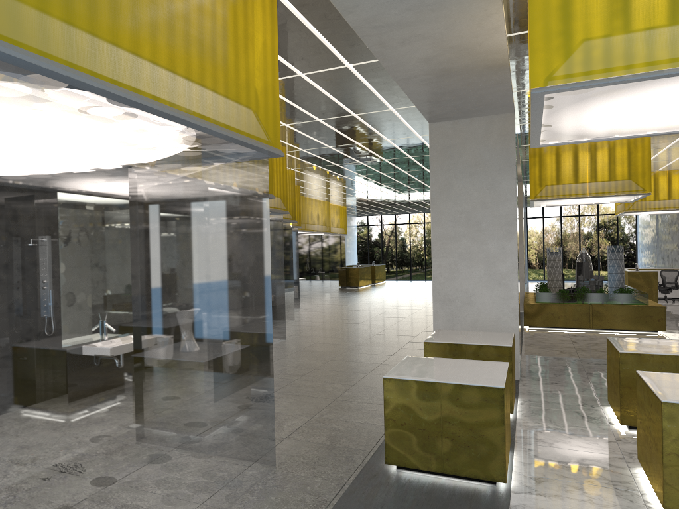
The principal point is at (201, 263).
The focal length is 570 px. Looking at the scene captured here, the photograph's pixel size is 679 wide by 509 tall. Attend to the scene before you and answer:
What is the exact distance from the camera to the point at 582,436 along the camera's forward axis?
790 centimetres

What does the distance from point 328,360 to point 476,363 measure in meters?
6.52

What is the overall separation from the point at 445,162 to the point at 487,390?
7030mm

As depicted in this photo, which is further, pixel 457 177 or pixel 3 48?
pixel 457 177

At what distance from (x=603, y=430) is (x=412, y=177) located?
18.4m

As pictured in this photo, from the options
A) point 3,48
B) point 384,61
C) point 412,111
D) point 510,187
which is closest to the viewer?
point 3,48

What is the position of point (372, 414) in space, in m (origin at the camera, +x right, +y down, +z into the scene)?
(2.76, 2.46, 9.20)

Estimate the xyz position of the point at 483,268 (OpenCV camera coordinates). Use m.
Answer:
(5.79, 0.12, 11.64)

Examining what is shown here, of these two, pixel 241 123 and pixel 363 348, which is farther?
pixel 363 348

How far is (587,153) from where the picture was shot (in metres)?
17.2

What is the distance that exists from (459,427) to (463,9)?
4.72 metres

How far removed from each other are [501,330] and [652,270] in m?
22.7

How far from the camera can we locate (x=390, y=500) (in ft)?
19.8

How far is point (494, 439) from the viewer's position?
6.19 metres

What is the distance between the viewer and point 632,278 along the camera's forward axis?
2528cm

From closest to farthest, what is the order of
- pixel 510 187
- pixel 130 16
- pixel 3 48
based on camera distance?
1. pixel 3 48
2. pixel 130 16
3. pixel 510 187

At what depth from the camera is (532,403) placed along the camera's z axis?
9646 millimetres

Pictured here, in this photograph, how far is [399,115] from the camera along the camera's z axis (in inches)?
544

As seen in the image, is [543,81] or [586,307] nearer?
[543,81]

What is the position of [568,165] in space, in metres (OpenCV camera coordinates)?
(11.32, -3.02, 17.46)

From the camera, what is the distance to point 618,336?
16556 millimetres

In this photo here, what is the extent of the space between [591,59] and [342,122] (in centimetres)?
919

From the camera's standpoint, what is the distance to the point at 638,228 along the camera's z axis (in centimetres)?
4131
